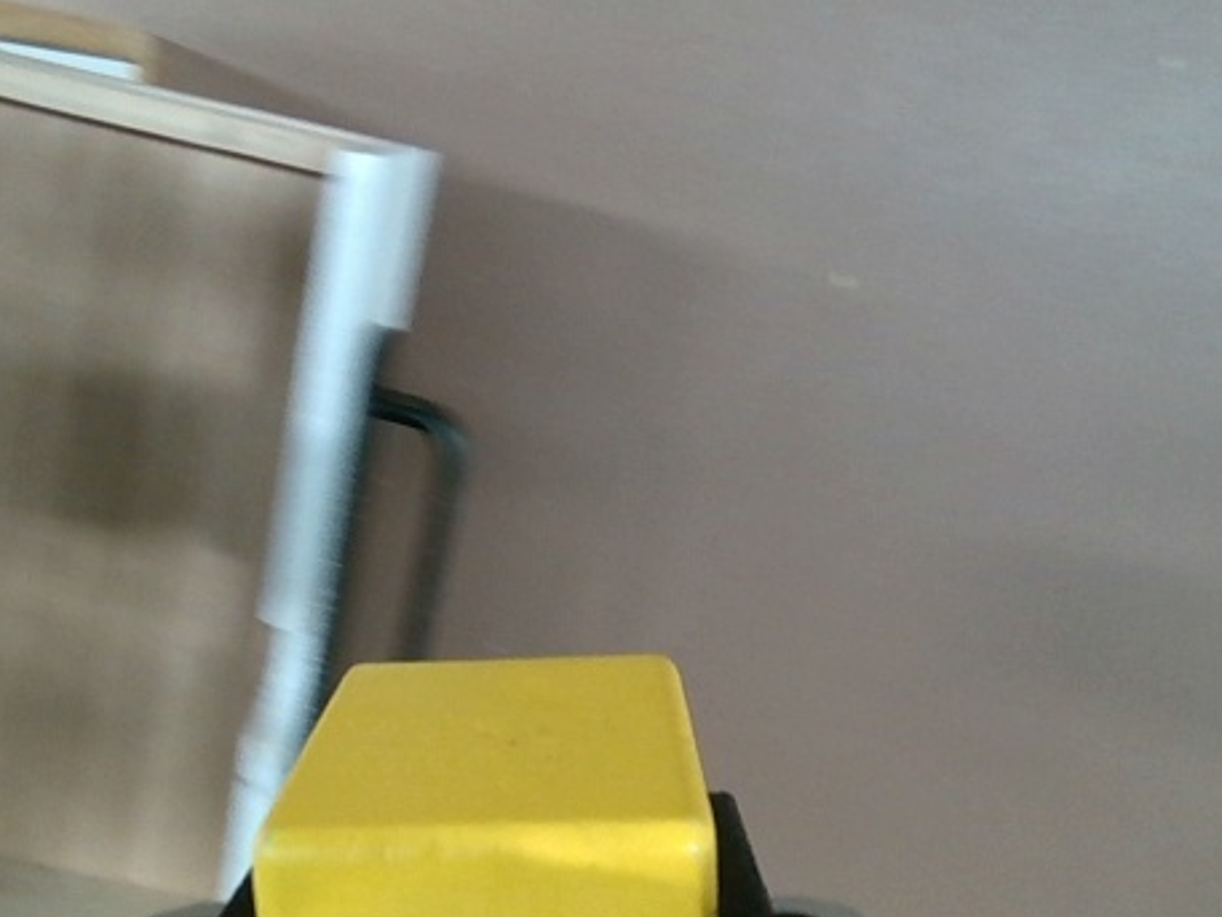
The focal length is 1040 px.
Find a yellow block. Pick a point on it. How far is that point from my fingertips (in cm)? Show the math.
Where the fingertips would meet: pixel (513, 840), depth ≈ 16.4 cm
Yellow block: pixel (487, 848), depth ≈ 10.9 cm
Ahead = object depth − fingertip depth = 10.9 − 16.4 = -5.5 cm
Right of the fingertips ≈ 0.1 cm
Down from the fingertips ≈ -1.9 cm
Total distance = √(ahead² + right² + down²) = √((-5.5)² + 0.1² + (-1.9)²) = 5.8 cm
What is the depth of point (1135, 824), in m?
0.507
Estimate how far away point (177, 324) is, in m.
0.333
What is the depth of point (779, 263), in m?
0.446
